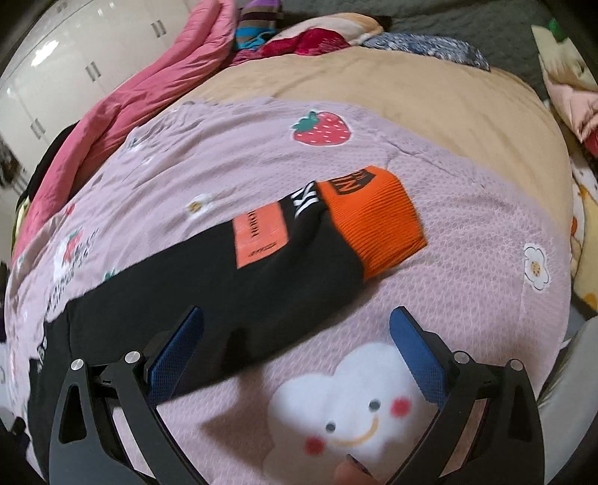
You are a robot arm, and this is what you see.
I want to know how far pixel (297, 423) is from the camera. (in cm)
Roughly 8.5 cm.

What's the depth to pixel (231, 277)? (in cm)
Looks like 15.4 cm.

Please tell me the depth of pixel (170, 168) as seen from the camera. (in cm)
Around 25.7 cm.

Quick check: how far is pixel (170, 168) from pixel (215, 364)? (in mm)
Close to 252 mm.

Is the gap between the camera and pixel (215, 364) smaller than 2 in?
no

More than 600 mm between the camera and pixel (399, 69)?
no

